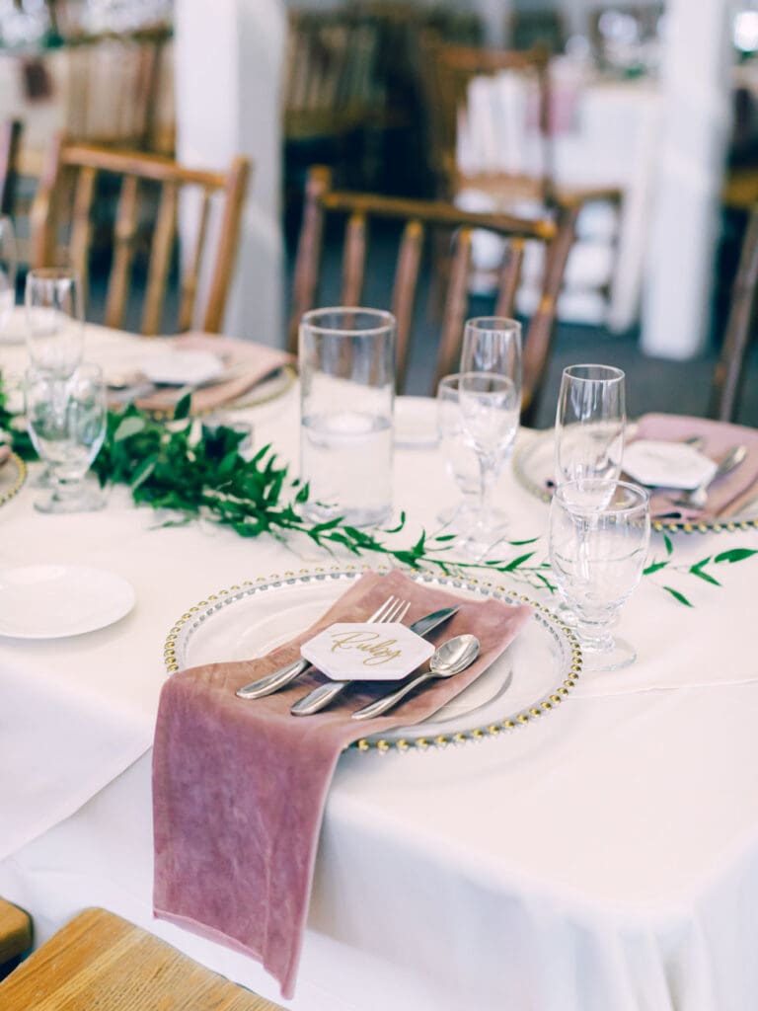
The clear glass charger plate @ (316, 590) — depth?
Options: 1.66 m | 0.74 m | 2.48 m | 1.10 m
1.66 m
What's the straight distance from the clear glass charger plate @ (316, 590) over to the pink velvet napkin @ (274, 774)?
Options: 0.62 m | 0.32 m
0.32 m
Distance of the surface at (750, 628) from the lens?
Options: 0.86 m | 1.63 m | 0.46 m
1.63 m
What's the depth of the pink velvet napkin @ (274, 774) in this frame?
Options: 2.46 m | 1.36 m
1.36 m
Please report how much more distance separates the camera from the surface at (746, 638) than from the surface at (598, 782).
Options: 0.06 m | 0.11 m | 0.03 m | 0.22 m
0.22 m
